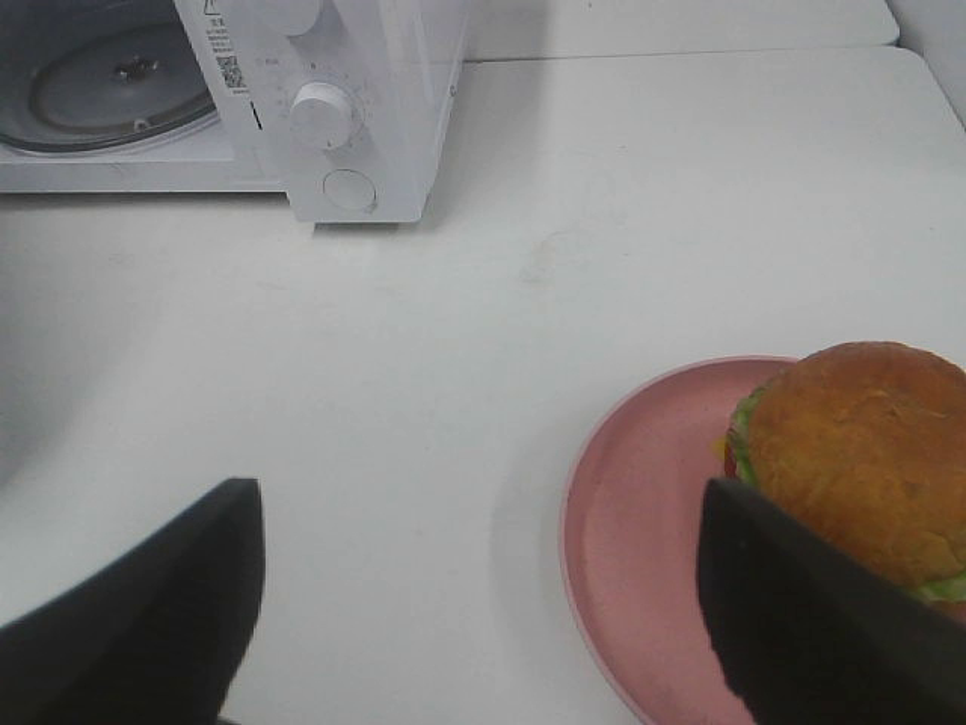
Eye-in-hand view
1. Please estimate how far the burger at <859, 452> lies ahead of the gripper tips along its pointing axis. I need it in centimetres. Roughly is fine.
Approximately 12 centimetres
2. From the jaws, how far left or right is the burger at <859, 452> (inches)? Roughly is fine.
5 inches to the right
